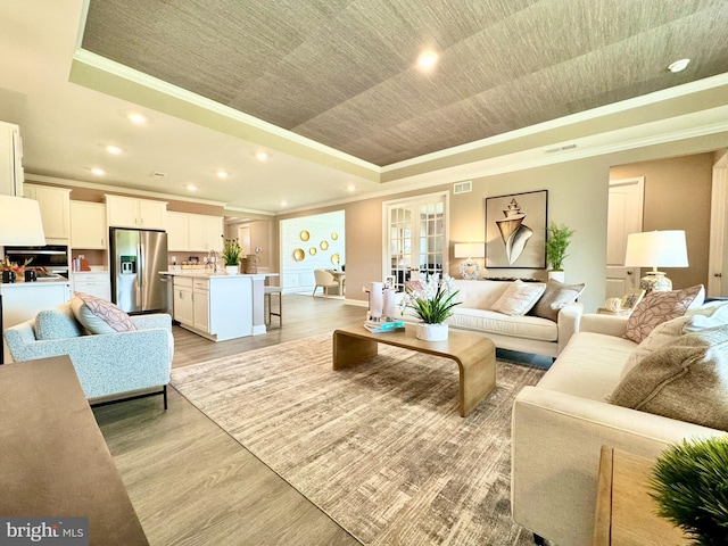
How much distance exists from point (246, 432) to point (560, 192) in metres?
4.82

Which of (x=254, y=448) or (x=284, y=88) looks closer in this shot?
(x=254, y=448)

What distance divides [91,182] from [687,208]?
32.2 feet

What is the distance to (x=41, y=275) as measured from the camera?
3.94 meters

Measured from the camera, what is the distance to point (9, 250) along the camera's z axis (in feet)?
14.9

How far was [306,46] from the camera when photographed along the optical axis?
2438 millimetres

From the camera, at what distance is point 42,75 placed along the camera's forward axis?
7.79ft

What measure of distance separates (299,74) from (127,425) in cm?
313

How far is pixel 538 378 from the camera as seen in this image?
2635mm

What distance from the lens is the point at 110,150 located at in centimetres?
400

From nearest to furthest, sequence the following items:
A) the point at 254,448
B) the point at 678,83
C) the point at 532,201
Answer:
the point at 254,448, the point at 678,83, the point at 532,201

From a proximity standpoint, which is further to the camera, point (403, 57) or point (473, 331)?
point (473, 331)

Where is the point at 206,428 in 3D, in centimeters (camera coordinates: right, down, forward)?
(-101, 99, 190)

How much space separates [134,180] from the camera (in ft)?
17.9

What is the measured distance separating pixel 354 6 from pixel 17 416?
2728 millimetres

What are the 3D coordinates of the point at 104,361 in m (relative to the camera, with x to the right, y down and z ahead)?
(-1.66, 0.56, 1.89)

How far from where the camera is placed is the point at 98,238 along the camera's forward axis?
5.54 metres

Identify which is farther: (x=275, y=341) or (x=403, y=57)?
(x=275, y=341)

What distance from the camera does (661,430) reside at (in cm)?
83

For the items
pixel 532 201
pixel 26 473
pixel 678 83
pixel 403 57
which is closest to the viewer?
pixel 26 473

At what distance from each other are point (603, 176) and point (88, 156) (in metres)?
7.14

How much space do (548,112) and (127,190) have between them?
745 centimetres

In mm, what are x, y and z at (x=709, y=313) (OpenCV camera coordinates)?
(1617, 189, 1391)
